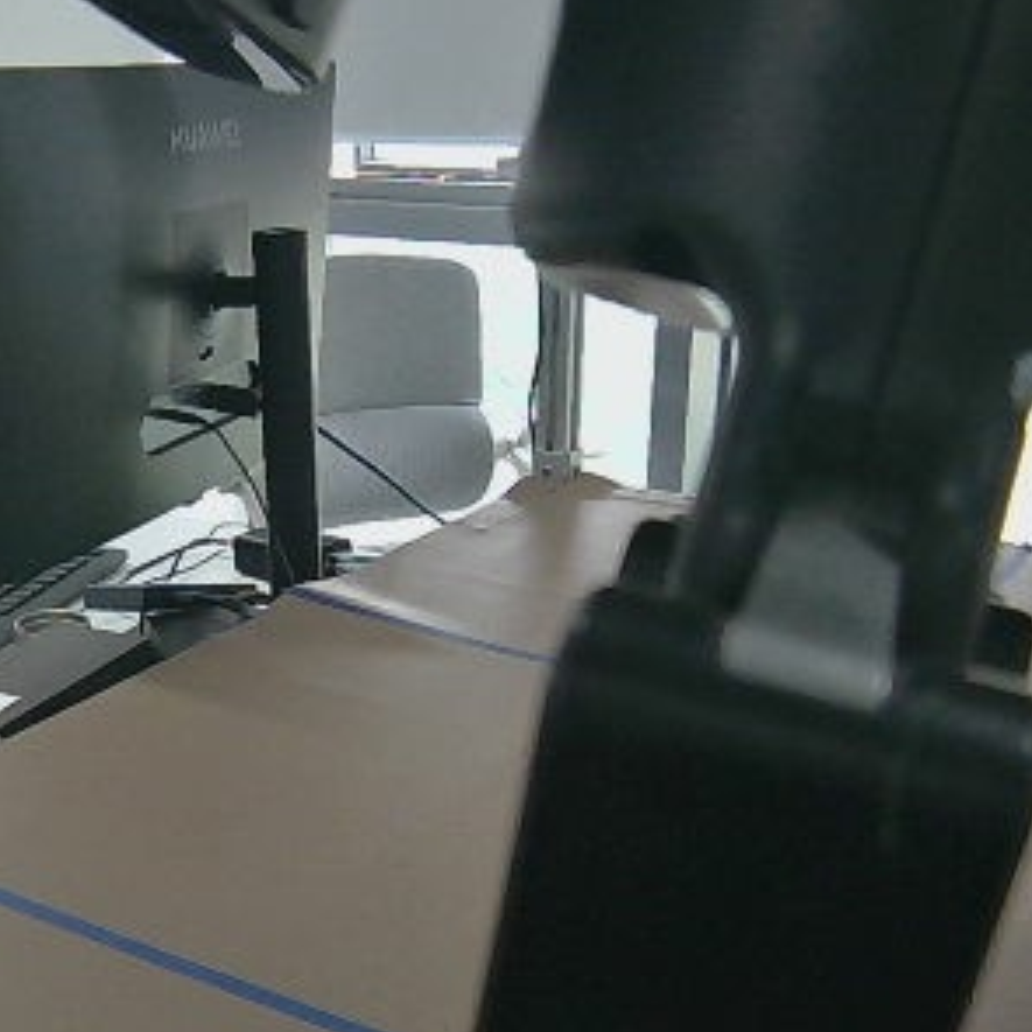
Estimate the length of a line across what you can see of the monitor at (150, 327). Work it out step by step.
True span ≈ 31.6 cm
Endpoints: (144, 64), (155, 515)
Span in pixels = √((155 - 144)² + (515 - 64)²) = 451 px
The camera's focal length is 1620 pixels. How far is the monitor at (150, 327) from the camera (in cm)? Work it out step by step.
Depth = focal length × true span / span in pixels = 1620 × 31.6 / 451 = 113.5 cm
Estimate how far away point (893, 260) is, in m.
0.125
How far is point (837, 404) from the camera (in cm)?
12.8
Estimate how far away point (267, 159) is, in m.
1.260
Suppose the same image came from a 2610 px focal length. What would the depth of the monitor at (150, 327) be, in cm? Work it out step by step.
Depth = focal length × true span / span in pixels = 2610 × 31.6 / 451 = 182.9 cm
